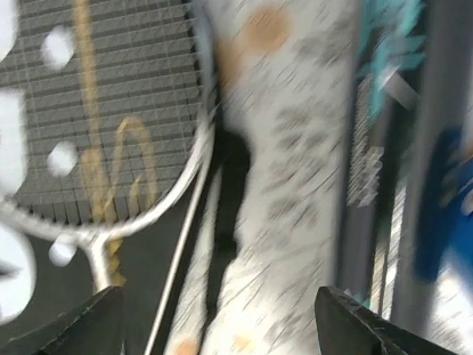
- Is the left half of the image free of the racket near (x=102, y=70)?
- No
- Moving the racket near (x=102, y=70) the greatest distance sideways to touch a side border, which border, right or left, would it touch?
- Right
